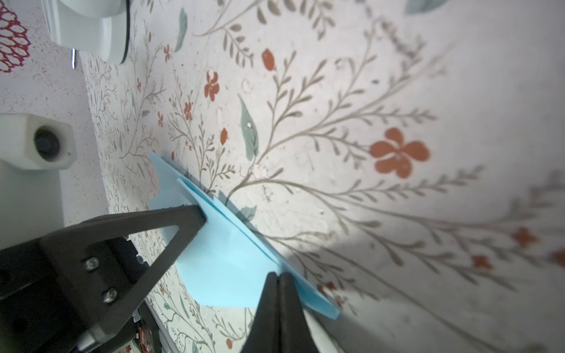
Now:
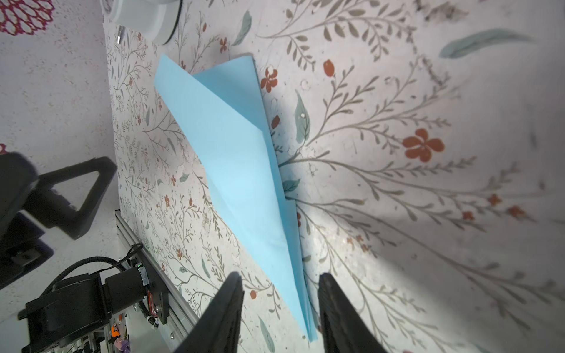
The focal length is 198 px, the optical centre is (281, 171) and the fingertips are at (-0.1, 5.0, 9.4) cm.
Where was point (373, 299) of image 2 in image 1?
out of view
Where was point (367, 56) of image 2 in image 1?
[309, 35]
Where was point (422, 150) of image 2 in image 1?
[398, 161]
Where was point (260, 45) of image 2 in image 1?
[198, 45]
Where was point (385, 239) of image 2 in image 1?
[363, 291]
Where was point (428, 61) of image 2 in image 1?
[390, 25]
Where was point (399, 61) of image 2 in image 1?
[350, 32]
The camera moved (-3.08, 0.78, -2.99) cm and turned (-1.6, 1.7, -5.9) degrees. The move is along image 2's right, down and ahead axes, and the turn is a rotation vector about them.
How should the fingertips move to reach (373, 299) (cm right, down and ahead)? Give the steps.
Same point in image 1: out of view, so can't triangulate
Estimated depth ≈ 11.0 cm
Right of the camera ≈ 5.1 cm
Down from the camera ≈ 6.7 cm
From the fingertips = (right, down, depth) - fingertips = (5.1, 6.7, 11.0) - (-0.1, 5.0, 9.4) = (5.2, 1.7, 1.6) cm
Between the fingers? no
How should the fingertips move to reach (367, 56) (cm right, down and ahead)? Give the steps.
Same point in image 1: (309, 35)
Lens distortion: small
With the camera's turn undone = (309, 35) rotated by (1.6, -1.7, 5.9) degrees = (318, 31)
Disparity in x = 318 - 367 = -49 px
Pixels from centre = 318 - 281 = 37 px
Depth = (focal length * move right - pixels from centre * move ahead) / disparity = (198 * (-3.08) - 37 * (-2.99)) / (-49) = (-609.84 - (-110.63)) / (-49) = -499.21 / (-49) = 10.2 cm
Right of the camera ≈ 4.4 cm
Down from the camera ≈ -5.6 cm
From the fingertips = (right, down, depth) - fingertips = (4.4, -5.6, 10.2) - (-0.1, 5.0, 9.4) = (4.5, -10.6, 0.8) cm
Between the fingers? no
